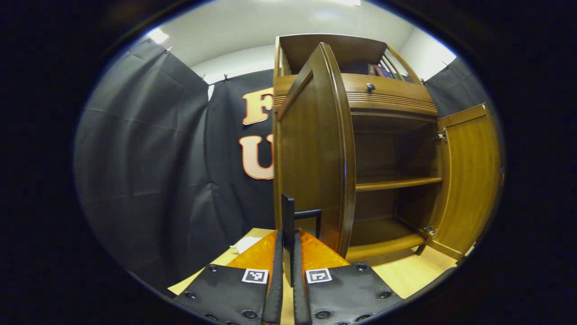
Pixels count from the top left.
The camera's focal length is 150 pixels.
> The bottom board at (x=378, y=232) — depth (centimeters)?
approximately 47.4 centimeters
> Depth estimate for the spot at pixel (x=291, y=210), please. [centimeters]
approximately 12.2 centimeters
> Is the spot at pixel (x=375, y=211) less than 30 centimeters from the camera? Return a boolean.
false
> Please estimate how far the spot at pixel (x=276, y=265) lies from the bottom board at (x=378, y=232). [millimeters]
approximately 631 millimeters
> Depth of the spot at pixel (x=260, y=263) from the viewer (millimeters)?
approximately 76 millimeters
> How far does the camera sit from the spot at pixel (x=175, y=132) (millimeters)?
approximately 623 millimeters
